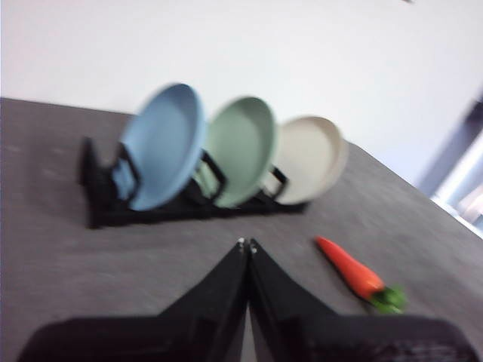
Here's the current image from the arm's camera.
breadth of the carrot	1.7 inches.
